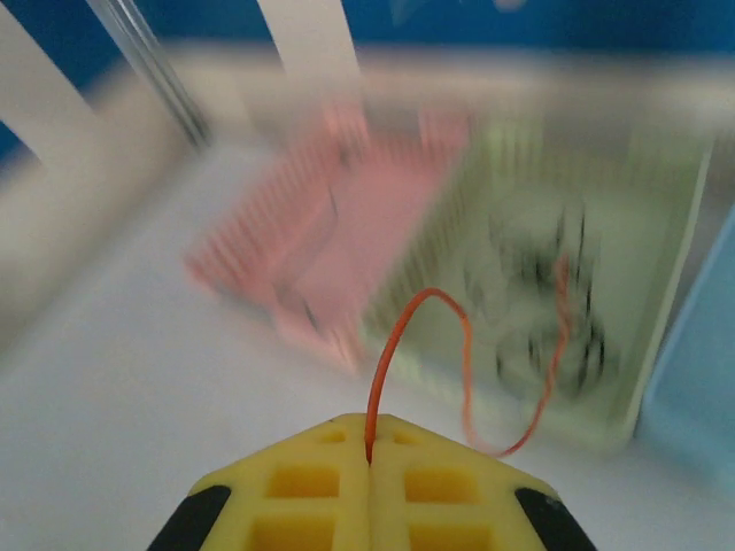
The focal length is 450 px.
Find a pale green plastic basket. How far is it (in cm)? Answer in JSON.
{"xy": [544, 188], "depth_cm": 50.9}
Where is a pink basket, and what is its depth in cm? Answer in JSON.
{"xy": [310, 246], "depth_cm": 55.4}
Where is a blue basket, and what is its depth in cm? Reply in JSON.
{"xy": [690, 381], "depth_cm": 35.7}
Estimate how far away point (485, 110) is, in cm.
52.4
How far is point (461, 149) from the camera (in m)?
0.469
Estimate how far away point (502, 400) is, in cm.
31.1
